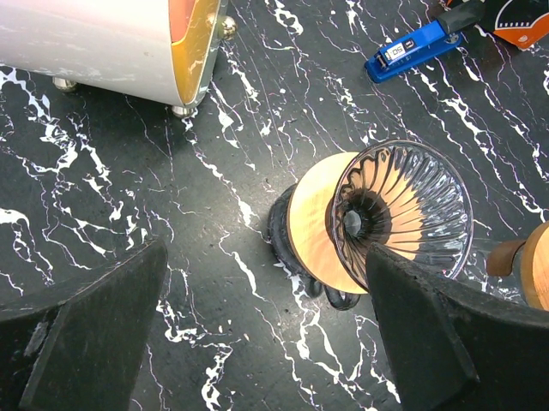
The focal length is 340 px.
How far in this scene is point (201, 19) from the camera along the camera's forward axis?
0.793 feet

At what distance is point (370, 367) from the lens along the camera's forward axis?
1.222ft

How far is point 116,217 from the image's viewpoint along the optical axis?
0.35m

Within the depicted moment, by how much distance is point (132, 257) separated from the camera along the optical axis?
0.12 m

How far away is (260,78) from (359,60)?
0.444 feet

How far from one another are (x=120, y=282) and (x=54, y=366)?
3.3cm

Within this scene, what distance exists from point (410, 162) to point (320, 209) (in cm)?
7.8

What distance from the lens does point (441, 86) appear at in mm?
448

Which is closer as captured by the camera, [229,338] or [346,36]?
[229,338]

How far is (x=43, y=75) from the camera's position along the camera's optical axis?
1.186 feet

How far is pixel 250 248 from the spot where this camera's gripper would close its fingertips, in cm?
22.4

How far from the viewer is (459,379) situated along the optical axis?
7.5 cm

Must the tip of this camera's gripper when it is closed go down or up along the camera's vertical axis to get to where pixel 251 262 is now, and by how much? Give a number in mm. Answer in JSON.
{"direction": "down", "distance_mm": 41}

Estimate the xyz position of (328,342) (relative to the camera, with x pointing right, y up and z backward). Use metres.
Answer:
(0.066, -0.148, -0.369)

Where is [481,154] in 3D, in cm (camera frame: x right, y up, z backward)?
(28.3, 7.1, -44.2)

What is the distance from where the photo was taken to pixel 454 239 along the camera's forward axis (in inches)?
9.52

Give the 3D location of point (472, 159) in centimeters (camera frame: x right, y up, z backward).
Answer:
(26.8, 6.3, -43.8)

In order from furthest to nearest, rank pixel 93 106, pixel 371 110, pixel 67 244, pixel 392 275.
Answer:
pixel 371 110 → pixel 93 106 → pixel 67 244 → pixel 392 275

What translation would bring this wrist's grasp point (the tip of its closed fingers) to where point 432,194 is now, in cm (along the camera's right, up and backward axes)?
(12.7, 2.9, -10.5)

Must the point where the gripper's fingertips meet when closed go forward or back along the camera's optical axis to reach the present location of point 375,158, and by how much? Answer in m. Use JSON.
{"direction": "forward", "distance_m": 0.079}

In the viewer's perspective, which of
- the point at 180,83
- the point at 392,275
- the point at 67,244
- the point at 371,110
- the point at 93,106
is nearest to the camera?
the point at 392,275

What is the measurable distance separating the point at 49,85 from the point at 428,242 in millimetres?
408

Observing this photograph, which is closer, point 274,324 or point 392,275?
point 392,275

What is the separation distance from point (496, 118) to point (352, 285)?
0.35m

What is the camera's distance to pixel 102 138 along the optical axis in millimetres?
362

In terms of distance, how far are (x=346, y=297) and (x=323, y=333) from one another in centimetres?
7.1

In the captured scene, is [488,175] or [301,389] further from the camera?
[488,175]
